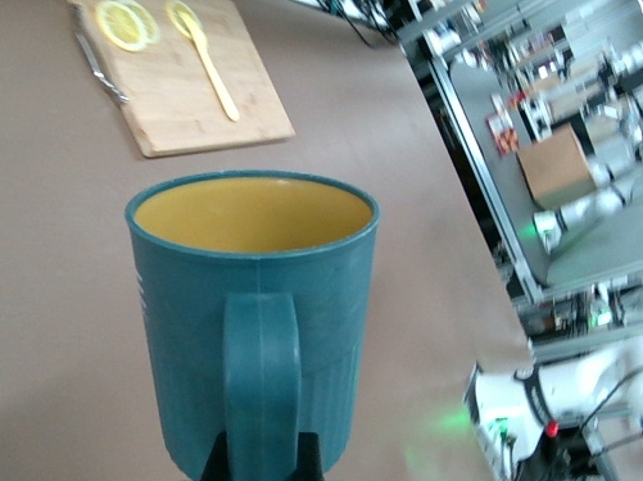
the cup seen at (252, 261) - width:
66 millimeters
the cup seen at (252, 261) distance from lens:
124 millimeters
